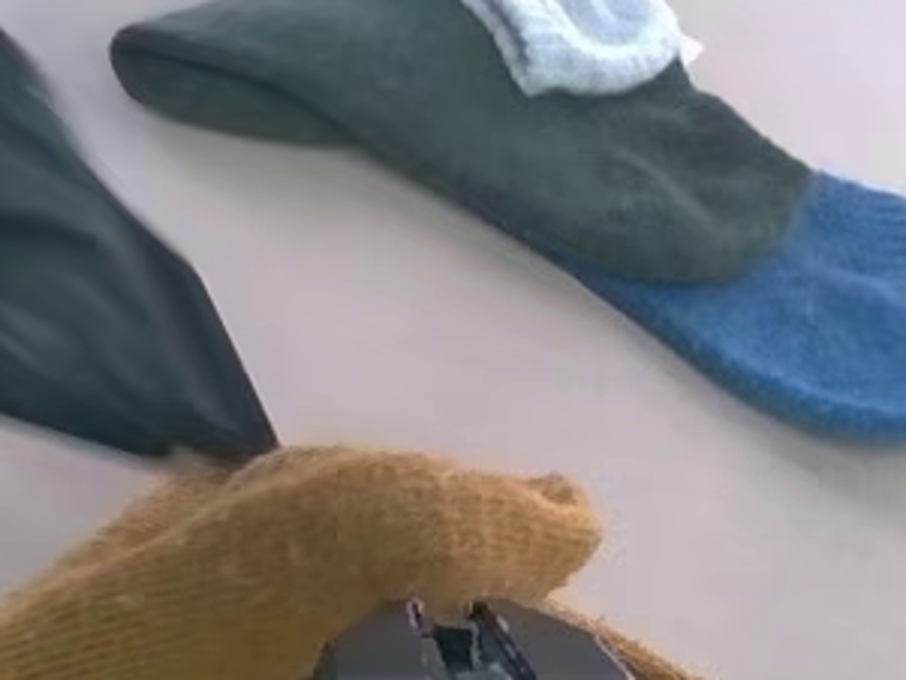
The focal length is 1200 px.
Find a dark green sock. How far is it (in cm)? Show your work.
Pixel: (654, 185)
Edge pixels: (176, 14), (790, 217)
Apparent size = sqrt((790 - 176)^2 + (217 - 14)^2) = 647 px
Physical size: about 14.1 cm
Distance from the camera = focal length * physical size / apparent size = 1200 * 14.1 / 647 = 26.2 cm
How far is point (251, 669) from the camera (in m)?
0.10
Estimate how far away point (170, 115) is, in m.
0.26
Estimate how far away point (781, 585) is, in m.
0.22
